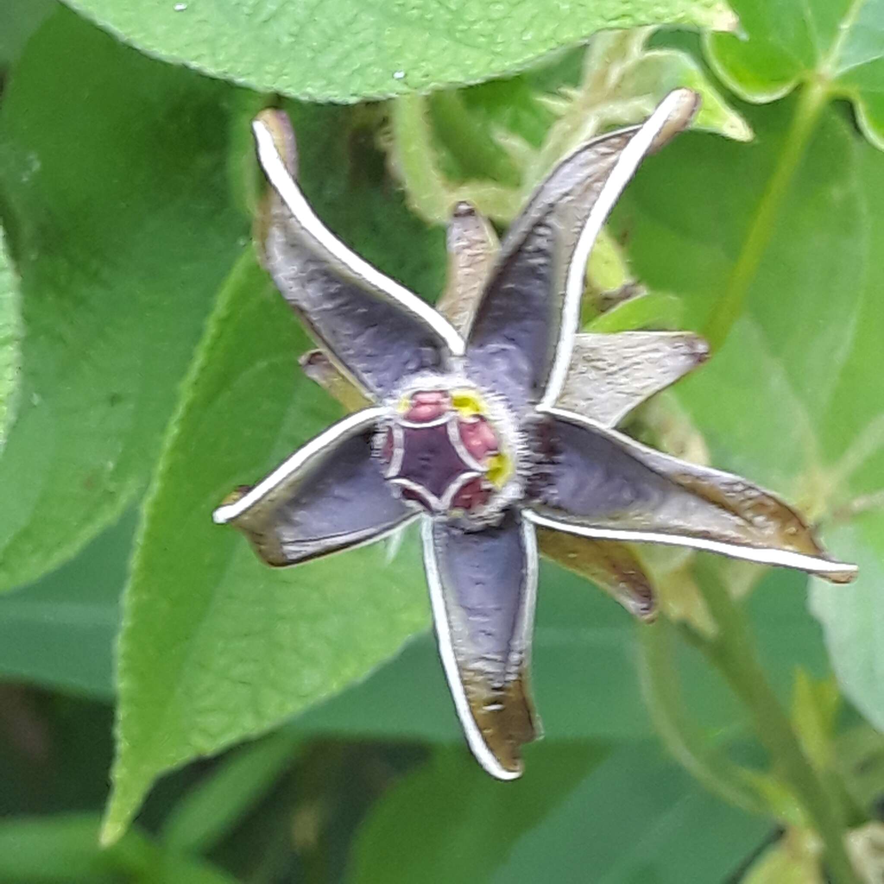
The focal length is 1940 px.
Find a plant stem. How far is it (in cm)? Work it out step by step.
Location: (767, 213)
Endpoints: (711, 348), (820, 80)
Size in the image = √((820 − 711)² + (348 − 80)²) = 289 px
Real size ≈ 1.2 cm
Depth = focal length × real size / size in the image = 1940 × 1.2 / 289 = 8.1 cm
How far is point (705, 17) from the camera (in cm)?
6.1
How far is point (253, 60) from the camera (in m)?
0.063
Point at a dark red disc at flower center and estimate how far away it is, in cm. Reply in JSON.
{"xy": [439, 453], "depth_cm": 6.1}
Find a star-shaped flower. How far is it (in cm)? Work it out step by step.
Location: (496, 424)
Endpoints: (273, 111), (639, 614)
Size in the image = √((639 − 273)² + (614 − 111)²) = 622 px
Real size ≈ 2.0 cm
Depth = focal length × real size / size in the image = 1940 × 2.0 / 622 = 6.2 cm
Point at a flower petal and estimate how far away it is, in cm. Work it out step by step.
Location: (664, 500)
Endpoints: (547, 462), (855, 568)
Size in the image = √((855 − 547)² + (568 − 462)²) = 326 px
Real size ≈ 1.0 cm
Depth = focal length × real size / size in the image = 1940 × 1.0 / 326 = 6.0 cm
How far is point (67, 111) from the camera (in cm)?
8.2
